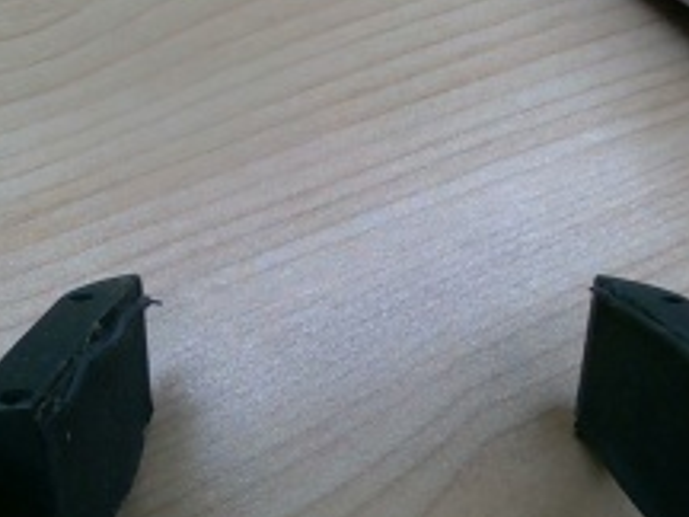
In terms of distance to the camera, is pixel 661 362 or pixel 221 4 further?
pixel 221 4

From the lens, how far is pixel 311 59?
14.7 cm

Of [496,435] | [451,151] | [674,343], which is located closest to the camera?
[674,343]

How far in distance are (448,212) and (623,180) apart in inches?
1.37

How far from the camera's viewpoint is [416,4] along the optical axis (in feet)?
0.517

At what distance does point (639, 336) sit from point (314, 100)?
0.083m

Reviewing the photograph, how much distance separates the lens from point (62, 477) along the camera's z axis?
6.5 cm

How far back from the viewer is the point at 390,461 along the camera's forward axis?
0.104m

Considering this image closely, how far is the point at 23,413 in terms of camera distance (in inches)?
2.44

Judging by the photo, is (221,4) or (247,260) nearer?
(247,260)

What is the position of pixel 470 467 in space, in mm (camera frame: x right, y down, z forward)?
(19, 31, 104)

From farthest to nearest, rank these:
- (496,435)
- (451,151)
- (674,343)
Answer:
(451,151)
(496,435)
(674,343)

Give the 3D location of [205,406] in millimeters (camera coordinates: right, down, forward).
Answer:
(-22, 23, 106)

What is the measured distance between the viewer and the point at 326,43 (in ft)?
0.491

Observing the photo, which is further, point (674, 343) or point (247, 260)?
point (247, 260)

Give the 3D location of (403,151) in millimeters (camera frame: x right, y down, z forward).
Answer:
(11, -20, 135)

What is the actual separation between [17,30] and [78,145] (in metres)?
0.037

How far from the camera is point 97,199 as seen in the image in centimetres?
12.6

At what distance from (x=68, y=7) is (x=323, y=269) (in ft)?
0.287

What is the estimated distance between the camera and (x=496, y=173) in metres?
0.134

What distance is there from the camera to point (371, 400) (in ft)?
0.357

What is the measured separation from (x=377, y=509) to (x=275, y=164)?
6.6 cm

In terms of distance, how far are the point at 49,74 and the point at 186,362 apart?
0.073m
